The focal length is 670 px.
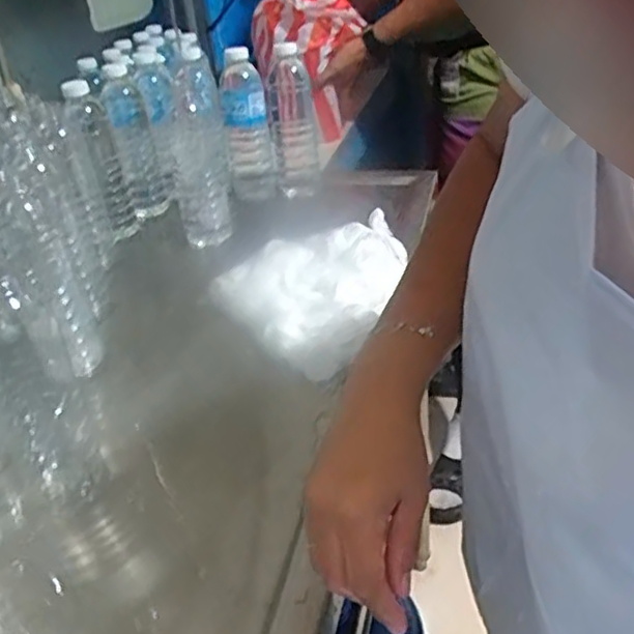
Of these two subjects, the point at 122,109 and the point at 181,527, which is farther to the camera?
the point at 122,109

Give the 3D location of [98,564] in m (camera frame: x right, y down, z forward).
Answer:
(-0.160, 0.181, 0.493)

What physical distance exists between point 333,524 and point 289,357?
278mm

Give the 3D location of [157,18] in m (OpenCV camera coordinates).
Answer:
(-0.330, -0.621, 1.396)

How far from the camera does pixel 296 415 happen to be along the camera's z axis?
597 millimetres

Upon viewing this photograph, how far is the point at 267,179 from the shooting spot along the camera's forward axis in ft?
3.174

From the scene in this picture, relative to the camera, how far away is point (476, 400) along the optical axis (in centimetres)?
40.1

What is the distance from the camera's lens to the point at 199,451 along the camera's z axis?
57.6 centimetres

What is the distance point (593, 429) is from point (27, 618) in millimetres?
394

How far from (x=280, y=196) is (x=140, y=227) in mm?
202

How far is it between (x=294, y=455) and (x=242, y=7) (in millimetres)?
1373

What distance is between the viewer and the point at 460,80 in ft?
4.246

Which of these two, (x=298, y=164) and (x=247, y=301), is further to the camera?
(x=298, y=164)

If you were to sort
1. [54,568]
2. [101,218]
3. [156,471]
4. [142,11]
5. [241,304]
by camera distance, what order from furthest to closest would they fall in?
[142,11] → [101,218] → [241,304] → [156,471] → [54,568]

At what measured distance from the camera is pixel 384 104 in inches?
59.23

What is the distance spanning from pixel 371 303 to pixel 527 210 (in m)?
0.379

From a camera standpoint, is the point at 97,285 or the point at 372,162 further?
the point at 372,162

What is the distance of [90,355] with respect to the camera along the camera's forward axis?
2.187 feet

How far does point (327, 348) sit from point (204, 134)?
431 millimetres

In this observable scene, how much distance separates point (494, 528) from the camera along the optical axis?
417mm

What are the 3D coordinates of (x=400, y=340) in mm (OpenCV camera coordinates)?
(52, 15, 419)

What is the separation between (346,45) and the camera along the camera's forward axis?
1201 millimetres

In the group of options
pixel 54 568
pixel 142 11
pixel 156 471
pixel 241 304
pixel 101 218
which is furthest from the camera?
pixel 142 11
